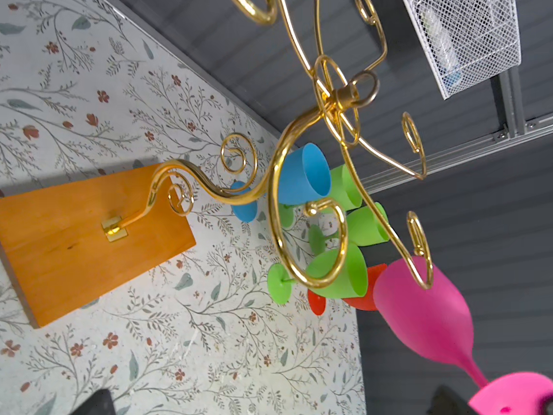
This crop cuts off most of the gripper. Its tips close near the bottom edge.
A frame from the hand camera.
Operator: Are my finger tips less than 40 centimetres off from the pink bowl at x=427, y=312? (yes/no)
Robot: Yes
